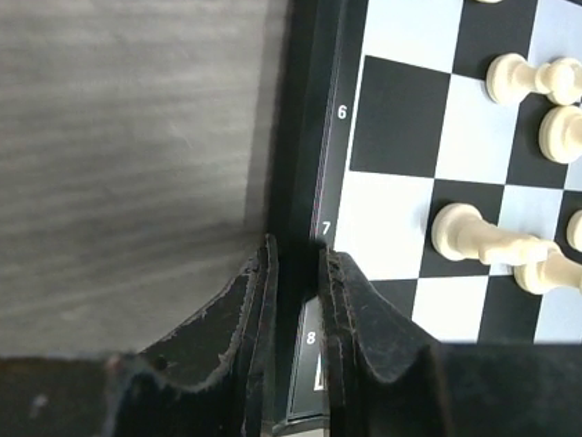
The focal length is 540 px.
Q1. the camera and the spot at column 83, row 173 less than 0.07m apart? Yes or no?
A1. No

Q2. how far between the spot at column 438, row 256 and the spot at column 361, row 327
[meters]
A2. 0.087m

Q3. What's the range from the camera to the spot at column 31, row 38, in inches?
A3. 4.7in

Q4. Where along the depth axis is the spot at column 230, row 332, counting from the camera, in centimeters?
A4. 8.8cm

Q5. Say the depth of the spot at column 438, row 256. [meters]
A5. 0.169m

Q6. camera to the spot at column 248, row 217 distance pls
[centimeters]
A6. 15.4cm

